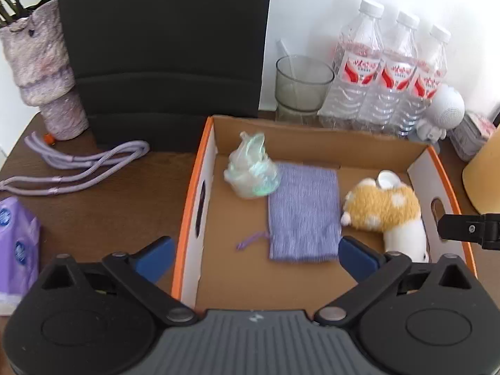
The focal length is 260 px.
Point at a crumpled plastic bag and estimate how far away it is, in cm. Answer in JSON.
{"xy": [252, 167], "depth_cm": 29.7}
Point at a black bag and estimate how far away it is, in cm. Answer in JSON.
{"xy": [164, 39], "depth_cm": 24.3}
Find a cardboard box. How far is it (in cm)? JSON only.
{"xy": [327, 142], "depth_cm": 34.1}
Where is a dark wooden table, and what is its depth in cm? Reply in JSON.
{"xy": [95, 205], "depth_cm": 30.1}
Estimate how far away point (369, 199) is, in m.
0.283
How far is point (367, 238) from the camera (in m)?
0.304
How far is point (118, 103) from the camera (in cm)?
30.8
